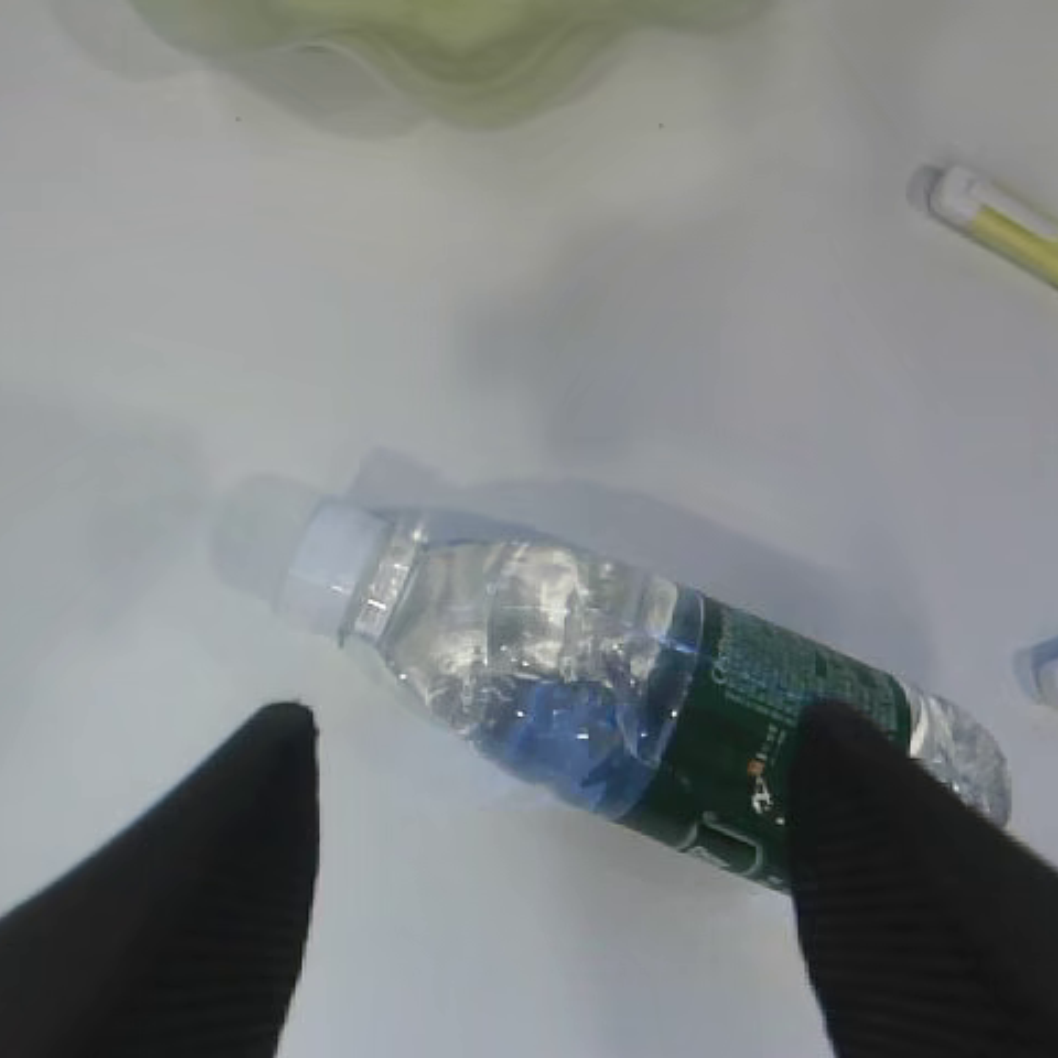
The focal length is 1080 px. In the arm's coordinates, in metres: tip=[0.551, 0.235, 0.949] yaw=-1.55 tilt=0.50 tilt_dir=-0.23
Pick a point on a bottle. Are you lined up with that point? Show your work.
Bottle: at (627, 693)
Where the gripper would land: (469, 694)
Error right in the picture ≈ 0.035 m
Error up in the picture ≈ 0.001 m
Picture right, in the arm's axes = (cos(yaw), sin(yaw)) = (cos(-1.55), sin(-1.55)) = (0.021, -1.000)
Picture up, in the arm's axes = (-sin(yaw), cos(yaw)) = (1.000, 0.021)
Move = error right × picture right + error up × picture up = 0.035 × (0.021, -1.000) + 0.001 × (1.000, 0.021) = (0.002, -0.035) m
Target = tip + move = (0.551, 0.235) + (0.002, -0.035) = (0.553, 0.200) m
Distance to move = √(0.002² + (-0.035)²) = 0.035 m
Lined up (within 0.02 m)? 0.035 ≥ 0.02, so no
